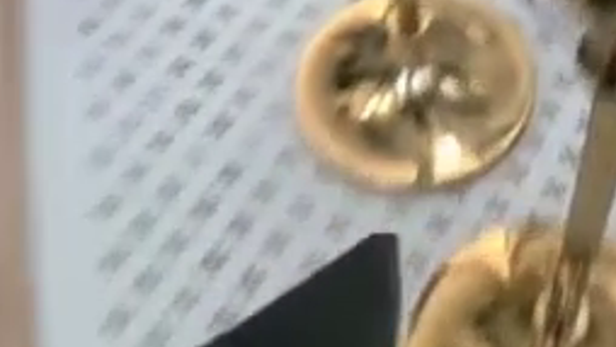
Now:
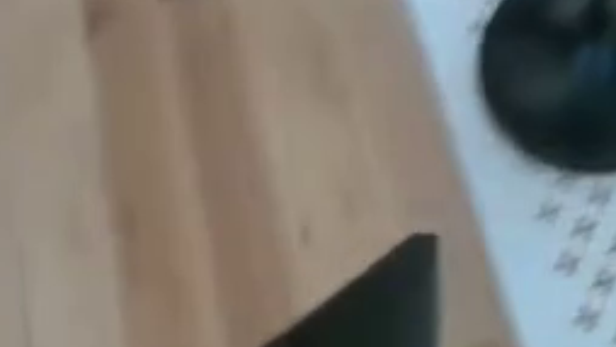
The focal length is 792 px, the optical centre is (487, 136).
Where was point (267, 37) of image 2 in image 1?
[22, 326]
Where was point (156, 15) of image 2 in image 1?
out of view
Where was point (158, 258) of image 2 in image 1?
out of view
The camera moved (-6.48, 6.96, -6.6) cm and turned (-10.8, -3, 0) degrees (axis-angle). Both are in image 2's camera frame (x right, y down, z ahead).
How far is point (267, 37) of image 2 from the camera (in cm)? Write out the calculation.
Match in image 1: (22, 326)
Lens distortion: small
Corrected for the turn = (22, 326) rotated by (10.8, 3, 0) degrees = (87, 170)
Parallax in x = 87 − 267 = -180 px
Pixels from centre = 87 − 487 = -400 px
Depth = (focal length × move right − pixels from centre × move ahead) / parallax = (792 × (-6.48) − (-400) × (-6.6)) / (-180) = (-5132.16 − 2640) / (-180) = -7772.16 / (-180) = 43.2 cm
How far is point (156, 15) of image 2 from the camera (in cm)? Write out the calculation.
Match in image 1: out of view, so can't triangulate
Depth by eye ≈ 43.1 cm
